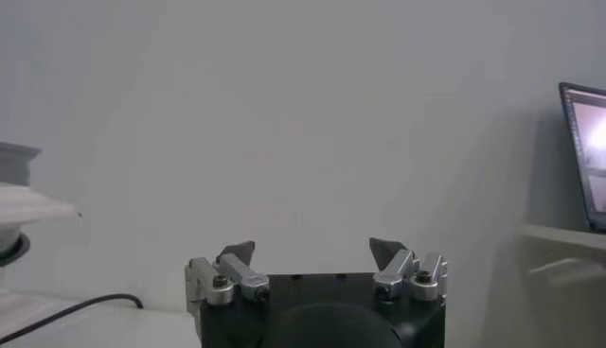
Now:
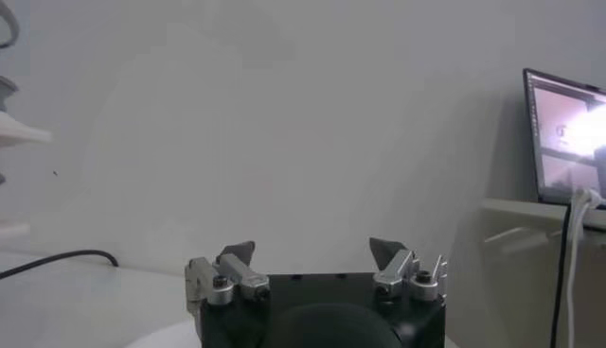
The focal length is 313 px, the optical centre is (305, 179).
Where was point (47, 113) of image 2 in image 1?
[75, 158]
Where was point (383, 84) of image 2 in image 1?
[408, 109]
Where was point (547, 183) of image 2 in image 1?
[598, 207]
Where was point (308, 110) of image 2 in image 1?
[330, 140]
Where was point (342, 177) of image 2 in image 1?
[369, 207]
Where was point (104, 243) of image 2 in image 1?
[130, 285]
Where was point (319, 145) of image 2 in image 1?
[344, 175]
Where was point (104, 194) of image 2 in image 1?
[130, 235]
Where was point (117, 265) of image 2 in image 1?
[142, 307]
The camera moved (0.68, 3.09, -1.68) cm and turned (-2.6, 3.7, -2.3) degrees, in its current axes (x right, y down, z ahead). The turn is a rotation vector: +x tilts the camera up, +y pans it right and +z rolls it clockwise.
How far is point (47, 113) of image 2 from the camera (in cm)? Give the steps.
Same point in image 1: (75, 158)
Lens distortion: small
With the camera's turn undone = (75, 158) rotated by (2.6, -3.7, 2.3) degrees = (42, 132)
Parallax in y = 132 − 113 = 19 px
Pixels from centre = 132 − 179 = -47 px
Depth = (focal length × move down − pixels from centre × move ahead) / parallax = (313 × 3.09 − (-47) × (-1.68)) / 19 = (967.17 − 78.96) / 19 = 888.21 / 19 = 46.7 cm
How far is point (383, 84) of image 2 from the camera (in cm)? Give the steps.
Same point in image 1: (408, 109)
Lens distortion: small
With the camera's turn undone = (408, 109) rotated by (2.6, -3.7, 2.3) degrees = (390, 99)
Parallax in y = 99 − 84 = 15 px
Pixels from centre = 99 − 179 = -80 px
Depth = (focal length × move down − pixels from centre × move ahead) / parallax = (313 × 3.09 − (-80) × (-1.68)) / 15 = (967.17 − 134.4) / 15 = 832.77 / 15 = 55.5 cm
